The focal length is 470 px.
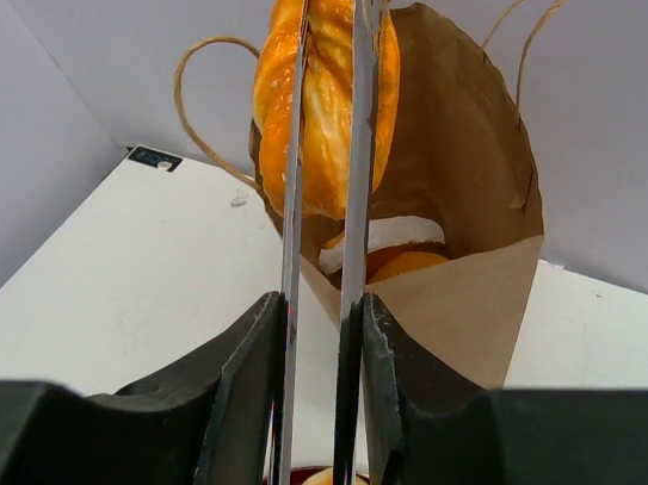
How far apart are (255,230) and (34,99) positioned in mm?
410

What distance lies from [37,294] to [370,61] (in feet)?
2.374

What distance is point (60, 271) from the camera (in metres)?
0.723

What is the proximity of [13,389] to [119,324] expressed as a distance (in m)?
0.666

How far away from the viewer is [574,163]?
0.451 meters

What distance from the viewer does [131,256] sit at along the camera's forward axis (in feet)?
2.333

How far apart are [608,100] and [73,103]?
0.788 metres

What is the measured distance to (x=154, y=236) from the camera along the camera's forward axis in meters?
0.728

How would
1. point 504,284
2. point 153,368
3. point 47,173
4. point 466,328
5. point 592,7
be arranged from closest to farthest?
point 504,284, point 466,328, point 592,7, point 153,368, point 47,173

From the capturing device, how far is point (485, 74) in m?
0.339

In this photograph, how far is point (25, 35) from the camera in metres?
0.707

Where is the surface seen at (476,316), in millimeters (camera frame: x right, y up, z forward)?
(99, -48, 299)

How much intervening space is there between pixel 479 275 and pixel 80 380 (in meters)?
0.548

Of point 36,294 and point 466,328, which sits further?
point 36,294

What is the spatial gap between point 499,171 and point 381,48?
22.0 cm

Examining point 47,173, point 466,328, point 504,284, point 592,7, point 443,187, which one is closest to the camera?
point 504,284

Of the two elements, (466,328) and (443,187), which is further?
(443,187)

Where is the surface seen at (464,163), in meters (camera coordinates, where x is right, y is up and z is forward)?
(0.128, 0.071, 0.421)

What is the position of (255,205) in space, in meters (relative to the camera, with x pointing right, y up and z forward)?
(-0.104, 0.057, 0.724)

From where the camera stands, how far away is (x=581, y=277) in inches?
21.69

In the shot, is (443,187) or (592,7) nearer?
(592,7)

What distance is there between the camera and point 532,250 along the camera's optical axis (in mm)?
248

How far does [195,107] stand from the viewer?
69.7 centimetres
